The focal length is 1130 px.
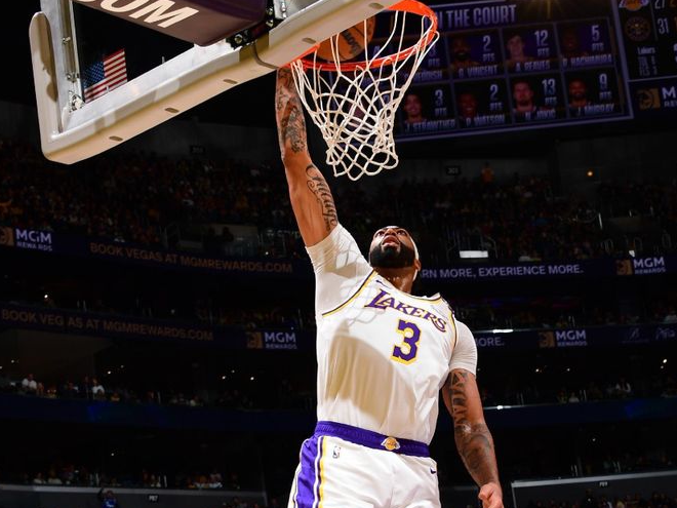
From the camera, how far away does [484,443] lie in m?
4.96

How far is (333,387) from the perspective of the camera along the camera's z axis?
463 cm

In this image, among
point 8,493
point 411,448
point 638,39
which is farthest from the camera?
point 638,39

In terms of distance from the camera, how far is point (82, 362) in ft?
97.6

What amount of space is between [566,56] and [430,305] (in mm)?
26121

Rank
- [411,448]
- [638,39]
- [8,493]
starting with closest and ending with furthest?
[411,448], [8,493], [638,39]

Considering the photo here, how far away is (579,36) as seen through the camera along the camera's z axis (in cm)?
2992

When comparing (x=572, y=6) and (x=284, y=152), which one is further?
(x=572, y=6)

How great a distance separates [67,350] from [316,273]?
1002 inches

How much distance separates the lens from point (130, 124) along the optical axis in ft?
15.6

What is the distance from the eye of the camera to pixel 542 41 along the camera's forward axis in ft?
98.2

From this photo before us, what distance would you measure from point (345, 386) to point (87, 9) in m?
2.04

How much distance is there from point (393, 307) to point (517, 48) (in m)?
26.2

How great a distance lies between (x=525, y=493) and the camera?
30.2 metres

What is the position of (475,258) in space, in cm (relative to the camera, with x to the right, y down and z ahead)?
(401, 12, 3297)

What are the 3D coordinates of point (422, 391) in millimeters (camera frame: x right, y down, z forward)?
(343, 564, 4633)

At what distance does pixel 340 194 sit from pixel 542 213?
6.32 metres

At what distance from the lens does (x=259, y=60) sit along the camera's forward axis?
14.5ft

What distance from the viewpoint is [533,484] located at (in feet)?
99.2

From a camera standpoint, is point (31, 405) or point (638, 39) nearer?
point (31, 405)

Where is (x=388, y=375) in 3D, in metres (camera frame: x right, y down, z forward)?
(0.20, 0.49, 4.57)

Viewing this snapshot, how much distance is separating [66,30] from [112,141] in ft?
1.92

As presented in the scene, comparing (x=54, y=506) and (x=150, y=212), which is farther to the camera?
(x=150, y=212)
